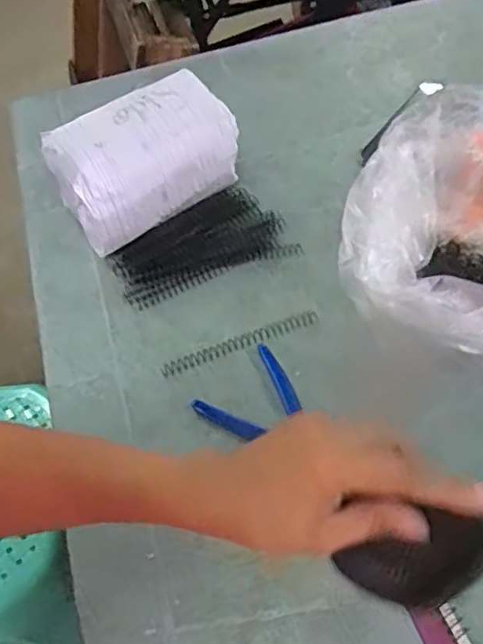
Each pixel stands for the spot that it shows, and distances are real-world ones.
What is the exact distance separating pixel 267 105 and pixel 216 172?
0.829 feet

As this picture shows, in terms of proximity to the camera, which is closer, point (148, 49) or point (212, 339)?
point (212, 339)

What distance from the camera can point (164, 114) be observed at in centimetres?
63.1

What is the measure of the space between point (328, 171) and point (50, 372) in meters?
0.379

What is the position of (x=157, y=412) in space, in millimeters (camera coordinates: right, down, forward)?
(-74, 80, 547)

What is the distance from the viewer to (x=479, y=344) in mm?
469

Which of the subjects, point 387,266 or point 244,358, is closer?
point 387,266

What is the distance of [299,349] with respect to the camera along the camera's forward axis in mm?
578

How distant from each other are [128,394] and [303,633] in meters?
0.250

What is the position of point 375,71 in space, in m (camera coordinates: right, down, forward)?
(0.183, -0.339, 0.836)

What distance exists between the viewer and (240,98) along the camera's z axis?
85.1cm

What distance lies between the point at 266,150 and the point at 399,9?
0.326 meters

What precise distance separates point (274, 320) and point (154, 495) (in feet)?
0.958

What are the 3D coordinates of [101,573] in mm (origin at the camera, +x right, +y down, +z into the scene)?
(-106, 191, 466)

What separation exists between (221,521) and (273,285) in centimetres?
33.6

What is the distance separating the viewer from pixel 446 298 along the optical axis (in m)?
0.489

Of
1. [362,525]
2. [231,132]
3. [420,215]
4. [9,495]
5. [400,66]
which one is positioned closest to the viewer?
[362,525]

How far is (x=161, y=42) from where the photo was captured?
1274mm

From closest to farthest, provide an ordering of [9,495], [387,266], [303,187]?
1. [9,495]
2. [387,266]
3. [303,187]

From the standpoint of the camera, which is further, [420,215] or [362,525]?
[420,215]

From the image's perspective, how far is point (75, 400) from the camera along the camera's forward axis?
1.842 ft

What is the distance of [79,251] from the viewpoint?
0.665m

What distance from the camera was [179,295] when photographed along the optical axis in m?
0.623
